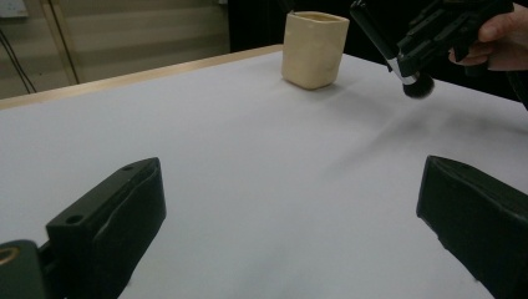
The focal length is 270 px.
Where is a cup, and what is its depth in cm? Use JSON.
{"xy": [315, 30], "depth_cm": 39.9}
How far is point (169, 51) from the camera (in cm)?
158.9
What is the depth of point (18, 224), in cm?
20.4
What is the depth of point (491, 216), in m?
0.066
